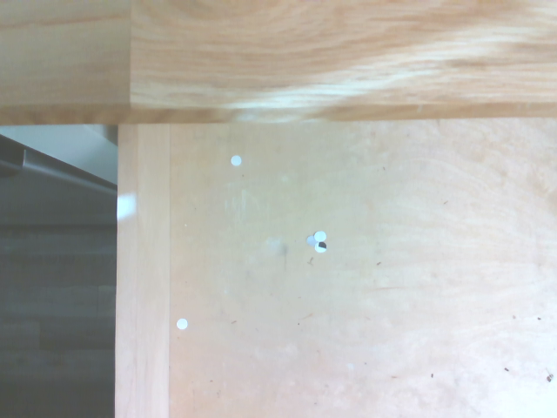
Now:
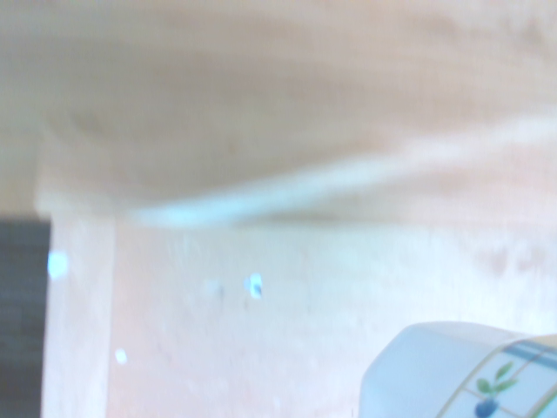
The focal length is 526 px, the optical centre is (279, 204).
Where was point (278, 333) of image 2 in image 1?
[346, 293]
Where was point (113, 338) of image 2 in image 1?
[171, 301]
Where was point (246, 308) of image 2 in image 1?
[311, 266]
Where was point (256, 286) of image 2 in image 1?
[321, 242]
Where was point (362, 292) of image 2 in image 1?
[434, 245]
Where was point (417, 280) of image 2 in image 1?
[493, 231]
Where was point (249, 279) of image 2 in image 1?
[313, 237]
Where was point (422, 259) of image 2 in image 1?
[497, 208]
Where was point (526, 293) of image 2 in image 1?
out of view
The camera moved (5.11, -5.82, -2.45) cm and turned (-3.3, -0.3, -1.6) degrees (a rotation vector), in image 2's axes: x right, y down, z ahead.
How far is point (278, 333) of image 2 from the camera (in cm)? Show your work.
In image 1: (346, 293)
Lens distortion: small
Without the rotation = (346, 293) rotated by (3.3, 0.3, 1.6) degrees = (346, 264)
Shift in y = 264 − 333 = -69 px
Pixels from centre = 264 − 204 = 60 px
Depth = (focal length × move down − pixels from centre × move ahead) ÷ shift = (526 × (-5.82) − 60 × (-2.45)) ÷ (-69) = (-3061.32 − (-147)) ÷ (-69) = -2914.32 ÷ (-69) = 42.2 cm
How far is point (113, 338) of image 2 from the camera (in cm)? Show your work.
In image 1: (171, 301)
Lens distortion: small
Without the rotation = (171, 301) rotated by (3.3, 0.3, 1.6) degrees = (173, 267)
Shift in y = 267 − 338 = -71 px
Pixels from centre = 267 − 204 = 63 px
Depth = (focal length × move down − pixels from centre × move ahead) ÷ shift = (526 × (-5.82) − 63 × (-2.45)) ÷ (-71) = (-3061.32 − (-154.35)) ÷ (-71) = -2906.97 ÷ (-71) = 40.9 cm
